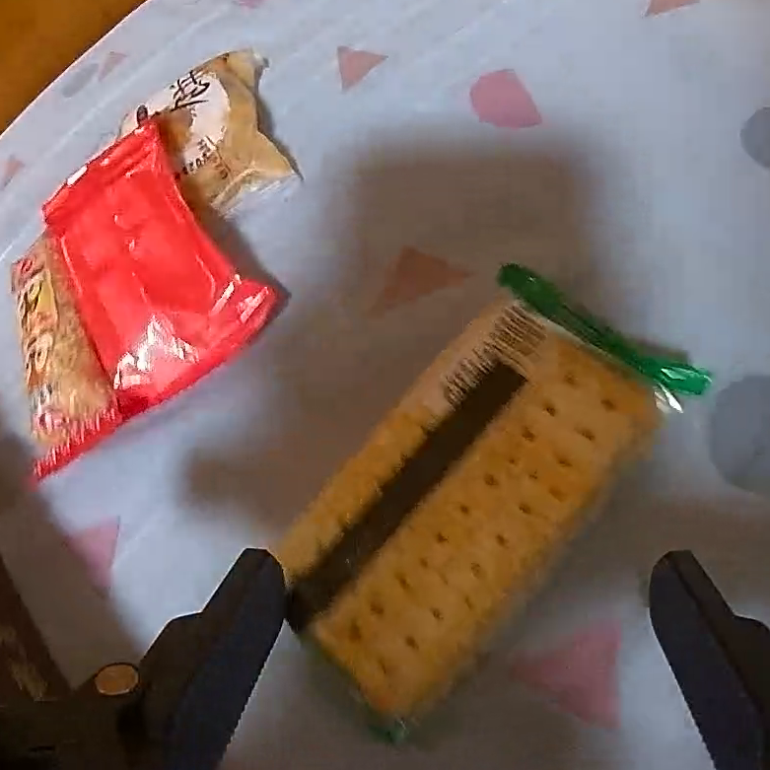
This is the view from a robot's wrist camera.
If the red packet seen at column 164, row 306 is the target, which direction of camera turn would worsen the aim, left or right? Right
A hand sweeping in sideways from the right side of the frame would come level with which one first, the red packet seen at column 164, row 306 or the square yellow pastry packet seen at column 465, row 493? The square yellow pastry packet
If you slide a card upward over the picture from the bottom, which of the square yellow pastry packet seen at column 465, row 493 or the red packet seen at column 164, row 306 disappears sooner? The square yellow pastry packet
